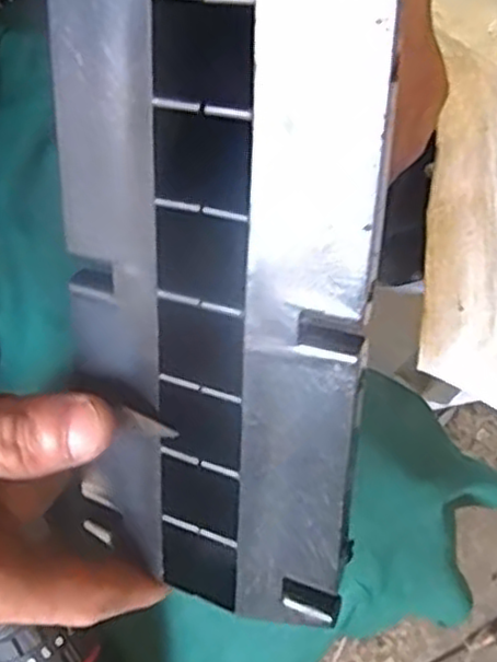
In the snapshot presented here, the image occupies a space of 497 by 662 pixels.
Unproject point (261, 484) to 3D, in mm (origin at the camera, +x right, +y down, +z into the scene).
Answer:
(3, 42, 217)

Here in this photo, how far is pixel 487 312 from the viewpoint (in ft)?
1.015

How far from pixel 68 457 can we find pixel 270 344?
0.221 feet

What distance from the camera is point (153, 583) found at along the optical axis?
0.253m

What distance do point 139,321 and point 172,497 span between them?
60 mm

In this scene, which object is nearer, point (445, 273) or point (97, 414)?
point (97, 414)

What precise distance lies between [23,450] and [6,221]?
229 millimetres

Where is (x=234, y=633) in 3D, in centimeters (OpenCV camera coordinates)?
(-0.7, 14.1, 37.5)

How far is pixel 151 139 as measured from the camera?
18.2 cm

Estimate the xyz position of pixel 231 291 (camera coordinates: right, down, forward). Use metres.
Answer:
(-0.005, -0.011, 0.192)

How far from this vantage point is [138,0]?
0.545ft

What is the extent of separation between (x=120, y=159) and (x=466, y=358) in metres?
0.184

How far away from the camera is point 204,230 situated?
18.8 centimetres

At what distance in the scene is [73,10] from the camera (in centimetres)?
17.3

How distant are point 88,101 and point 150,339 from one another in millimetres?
69

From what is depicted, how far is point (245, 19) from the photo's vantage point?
0.518ft

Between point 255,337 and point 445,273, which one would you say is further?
point 445,273

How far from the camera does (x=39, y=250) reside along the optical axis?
39.1 cm

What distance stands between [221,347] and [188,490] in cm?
5.4

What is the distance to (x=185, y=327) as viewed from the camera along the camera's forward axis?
0.670 feet
